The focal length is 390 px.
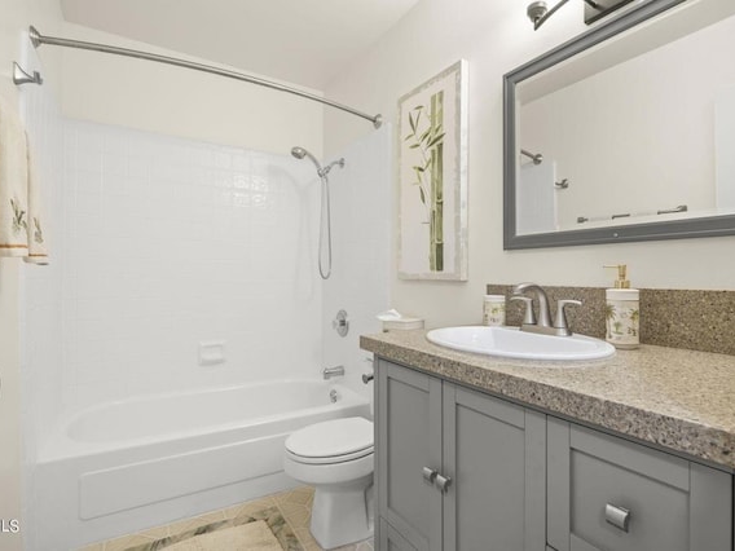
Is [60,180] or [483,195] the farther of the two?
[60,180]

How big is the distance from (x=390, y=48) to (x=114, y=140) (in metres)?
1.68

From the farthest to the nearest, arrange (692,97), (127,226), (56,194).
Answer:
(127,226) > (56,194) > (692,97)

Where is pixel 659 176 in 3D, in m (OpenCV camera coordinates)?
(0.79, -0.27, 1.04)

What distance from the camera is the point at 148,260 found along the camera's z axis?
2.43 m

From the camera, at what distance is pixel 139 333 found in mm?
2399

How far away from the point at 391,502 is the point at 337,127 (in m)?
2.35

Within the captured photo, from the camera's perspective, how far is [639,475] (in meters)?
0.58

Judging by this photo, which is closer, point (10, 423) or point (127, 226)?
point (10, 423)

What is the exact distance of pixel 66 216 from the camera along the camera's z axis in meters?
2.21

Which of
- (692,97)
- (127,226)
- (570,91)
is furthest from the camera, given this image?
(127,226)

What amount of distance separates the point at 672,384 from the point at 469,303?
99 cm

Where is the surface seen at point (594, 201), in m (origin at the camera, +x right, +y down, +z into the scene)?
(0.71, -0.23, 1.20)

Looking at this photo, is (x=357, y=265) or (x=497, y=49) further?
(x=357, y=265)

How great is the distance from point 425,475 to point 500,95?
1.36 meters

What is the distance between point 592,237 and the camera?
1181 mm

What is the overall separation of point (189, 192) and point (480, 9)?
1.95m

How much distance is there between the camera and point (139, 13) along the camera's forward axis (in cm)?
212

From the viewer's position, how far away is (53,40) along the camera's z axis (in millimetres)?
1551

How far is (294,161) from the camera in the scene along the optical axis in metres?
2.91

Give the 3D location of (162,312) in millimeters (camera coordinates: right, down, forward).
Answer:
(-1265, 229, 2466)

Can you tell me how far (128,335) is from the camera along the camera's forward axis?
93.3 inches

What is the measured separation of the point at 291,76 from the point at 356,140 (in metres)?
0.78
